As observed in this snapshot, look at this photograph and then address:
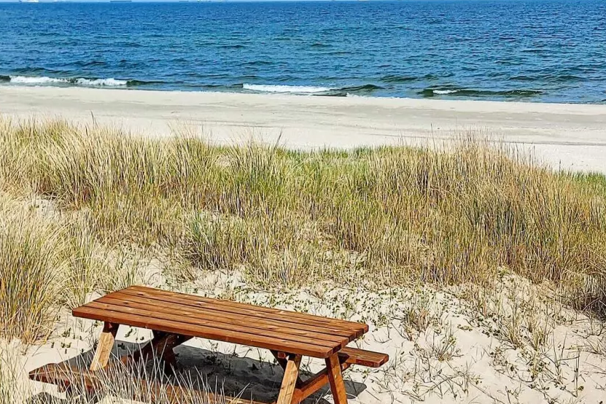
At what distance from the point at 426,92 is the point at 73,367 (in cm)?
2574

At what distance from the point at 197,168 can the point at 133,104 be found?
14.1 metres

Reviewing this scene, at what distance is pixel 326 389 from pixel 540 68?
33313 mm

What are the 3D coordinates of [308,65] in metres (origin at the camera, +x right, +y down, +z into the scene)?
(0.24, -6.04, 39.69)

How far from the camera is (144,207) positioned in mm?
7672

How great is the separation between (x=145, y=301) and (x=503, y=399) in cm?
211

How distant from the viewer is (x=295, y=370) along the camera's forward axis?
454 centimetres

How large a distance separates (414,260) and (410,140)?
26.5 feet

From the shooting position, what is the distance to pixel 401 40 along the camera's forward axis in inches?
2220

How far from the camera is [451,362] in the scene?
18.7 ft

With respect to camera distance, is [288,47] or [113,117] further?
[288,47]

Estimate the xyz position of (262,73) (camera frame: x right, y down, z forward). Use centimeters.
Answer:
(-167, -525, 3649)

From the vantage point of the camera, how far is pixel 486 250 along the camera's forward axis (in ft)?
23.3

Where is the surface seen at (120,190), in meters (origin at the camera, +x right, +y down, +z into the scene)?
(-1.65, -0.10, 8.05)

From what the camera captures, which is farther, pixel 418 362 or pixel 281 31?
pixel 281 31

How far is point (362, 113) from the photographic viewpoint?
21.4 m

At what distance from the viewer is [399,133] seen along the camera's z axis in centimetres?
1726

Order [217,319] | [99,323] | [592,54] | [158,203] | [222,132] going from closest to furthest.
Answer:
[217,319] → [99,323] → [158,203] → [222,132] → [592,54]

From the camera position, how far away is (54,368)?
473cm

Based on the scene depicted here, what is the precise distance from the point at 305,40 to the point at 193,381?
52.6m

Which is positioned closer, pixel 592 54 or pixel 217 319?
pixel 217 319

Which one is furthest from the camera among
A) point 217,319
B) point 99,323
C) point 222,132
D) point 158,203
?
point 222,132

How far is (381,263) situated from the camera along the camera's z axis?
692cm
